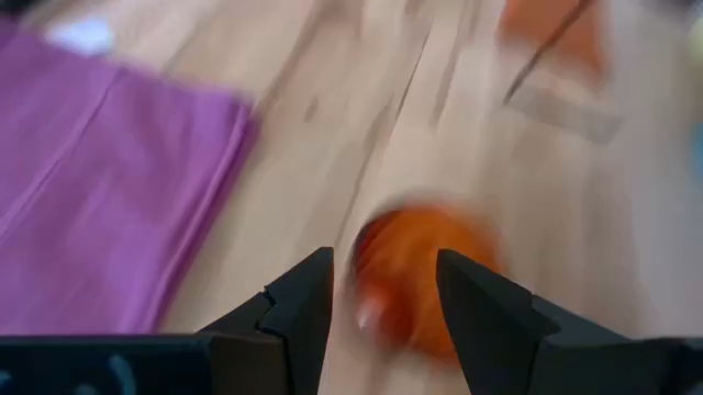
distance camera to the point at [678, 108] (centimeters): 51.1
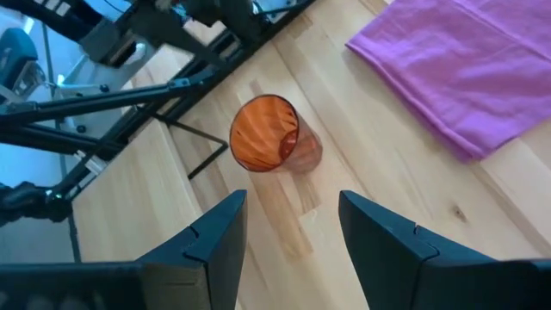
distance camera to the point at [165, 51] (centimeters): 61.2
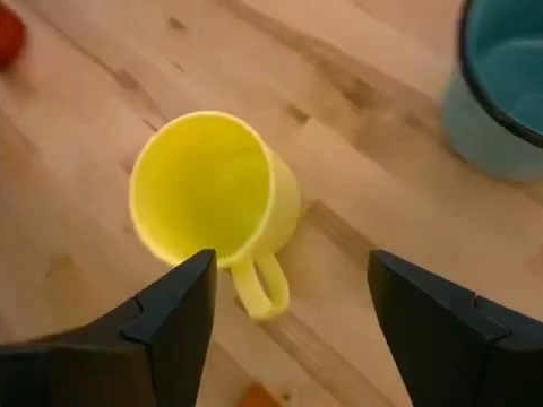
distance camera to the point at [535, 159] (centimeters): 20.2
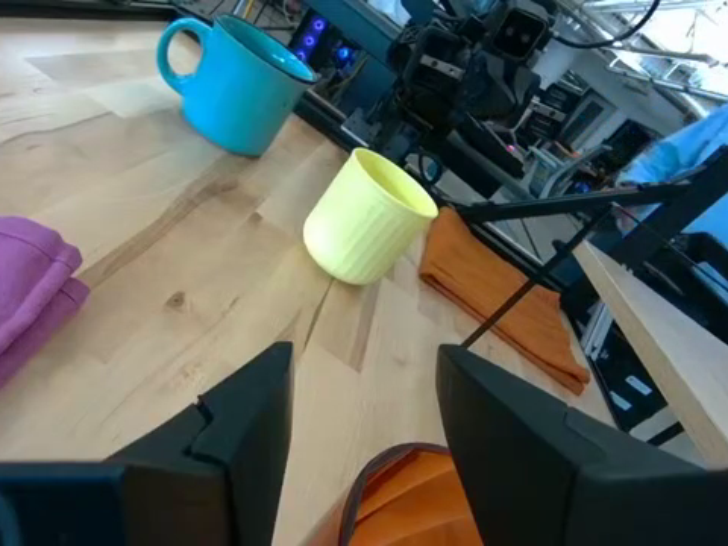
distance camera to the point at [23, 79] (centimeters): 36.4
